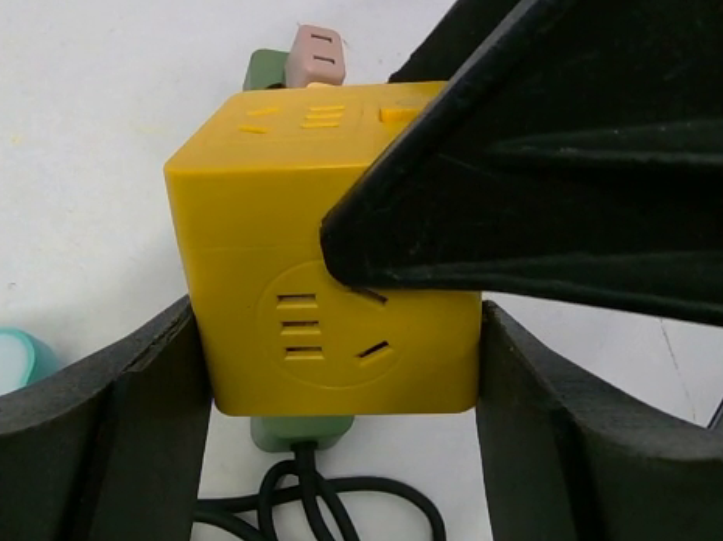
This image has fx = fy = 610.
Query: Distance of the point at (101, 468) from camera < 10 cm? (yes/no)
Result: yes
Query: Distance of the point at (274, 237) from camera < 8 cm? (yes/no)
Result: no
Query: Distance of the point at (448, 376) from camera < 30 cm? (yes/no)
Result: yes
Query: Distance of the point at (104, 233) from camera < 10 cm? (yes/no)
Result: no
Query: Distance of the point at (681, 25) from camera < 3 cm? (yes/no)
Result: no
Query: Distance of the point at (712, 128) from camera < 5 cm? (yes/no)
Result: no
